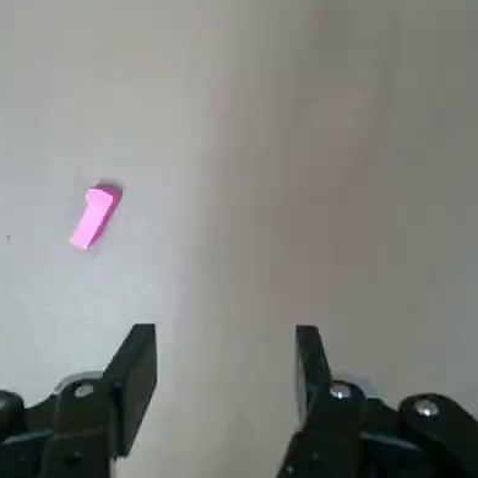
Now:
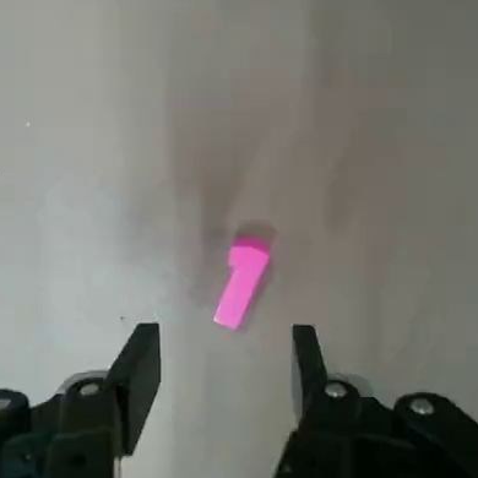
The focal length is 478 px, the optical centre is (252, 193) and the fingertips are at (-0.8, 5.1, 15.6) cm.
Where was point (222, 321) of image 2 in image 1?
[76, 242]
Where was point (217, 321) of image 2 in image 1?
[72, 242]
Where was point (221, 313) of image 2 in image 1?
[76, 236]
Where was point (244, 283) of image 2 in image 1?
[96, 216]
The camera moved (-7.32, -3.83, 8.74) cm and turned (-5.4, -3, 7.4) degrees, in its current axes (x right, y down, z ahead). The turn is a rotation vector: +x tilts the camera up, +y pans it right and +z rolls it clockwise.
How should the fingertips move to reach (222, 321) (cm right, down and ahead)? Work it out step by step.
Same point in image 1: (76, 242)
Lens distortion: small
With the camera's turn undone = (76, 242) rotated by (5.4, 3, -7.4) degrees = (110, 217)
Parallax in x = 110 - 222 = -112 px
Pixels from centre = 110 - 252 = -142 px
Depth = (focal length * move right - pixels from centre * move ahead) / parallax = (478 * (-7.32) - (-142) * 8.74) / (-112) = (-3498.96 - (-1241.08)) / (-112) = -2257.88 / (-112) = 20.2 cm
Right of the camera = (x - centre x) * depth / focal length = (222 - 252) * 20.2 / 478 = -1.3 cm
Down from the camera = (y - centre y) * depth / focal length = (321 - 193) * 20.2 / 478 = 5.4 cm
From the fingertips = (right, down, depth) - fingertips = (-1.3, 5.4, 20.2) - (-0.8, 5.1, 15.6) = (-0.5, 0.3, 4.6) cm
If I closed now, would that point be between the fingertips? no
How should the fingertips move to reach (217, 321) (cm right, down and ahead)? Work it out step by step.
Same point in image 1: (72, 242)
Lens distortion: small
With the camera's turn undone = (72, 242) rotated by (5.4, 3, -7.4) degrees = (106, 217)
Parallax in x = 106 - 217 = -111 px
Pixels from centre = 106 - 252 = -146 px
Depth = (focal length * move right - pixels from centre * move ahead) / parallax = (478 * (-7.32) - (-146) * 8.74) / (-111) = (-3498.96 - (-1276.04)) / (-111) = -2222.92 / (-111) = 20.0 cm
Right of the camera = (x - centre x) * depth / focal length = (217 - 252) * 20.0 / 478 = -1.5 cm
Down from the camera = (y - centre y) * depth / focal length = (321 - 193) * 20.0 / 478 = 5.4 cm
From the fingertips = (right, down, depth) - fingertips = (-1.5, 5.4, 20.0) - (-0.8, 5.1, 15.6) = (-0.7, 0.3, 4.4) cm
If I closed now, would that point be between the fingertips? no
